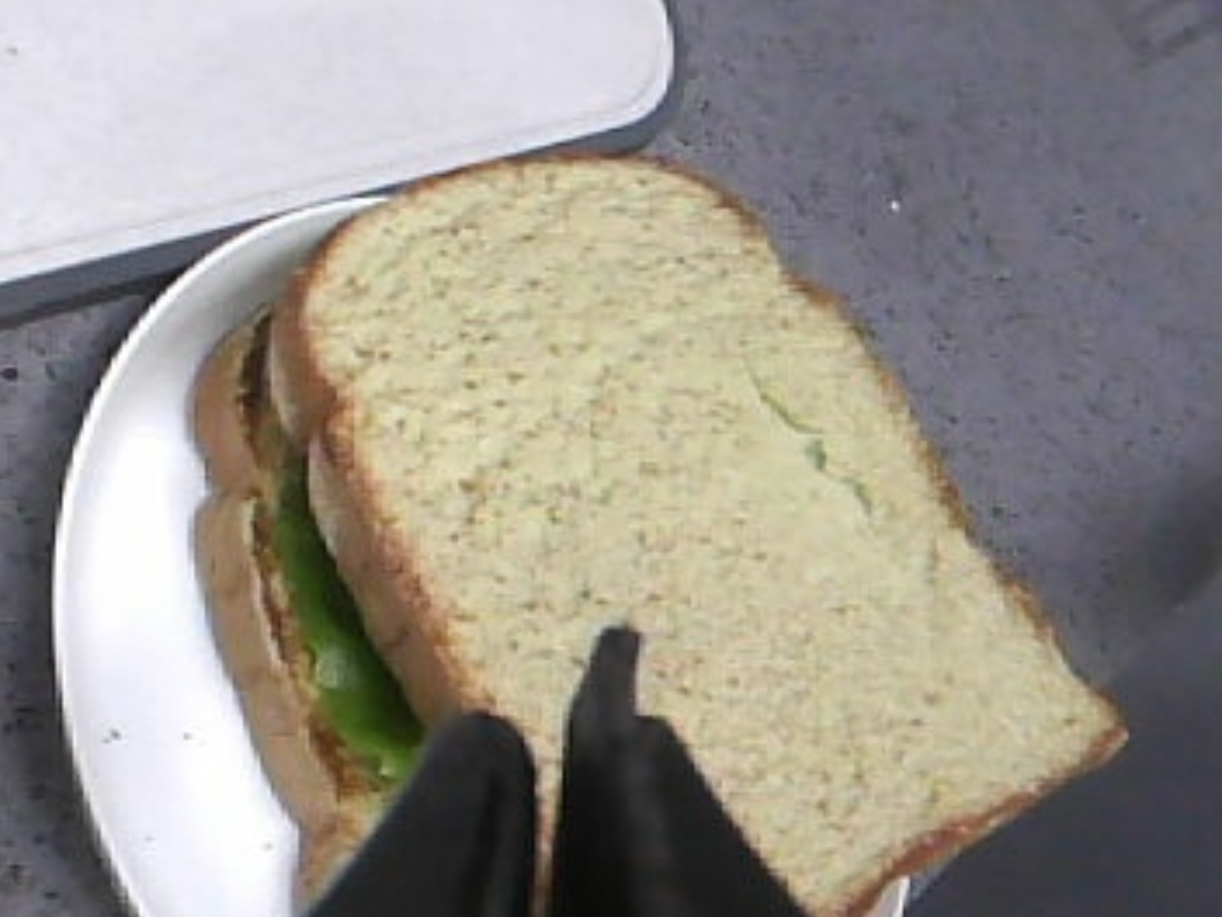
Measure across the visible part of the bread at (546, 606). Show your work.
Physical span ~ 13.3 cm
Endpoints: (278, 783), (893, 379)
Apparent span = sqrt((893 - 278)**2 + (783 - 379)**2) = 736 px
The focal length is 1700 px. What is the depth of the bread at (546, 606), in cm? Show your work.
Depth = focal length * physical span / apparent span = 1700 * 13.3 / 736 = 30.7 cm
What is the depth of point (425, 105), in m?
0.368
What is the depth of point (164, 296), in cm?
28.8
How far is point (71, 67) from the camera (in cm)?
31.4
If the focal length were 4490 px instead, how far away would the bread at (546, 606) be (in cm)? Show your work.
Depth = focal length * physical span / apparent span = 4490 * 13.3 / 736 = 81.1 cm
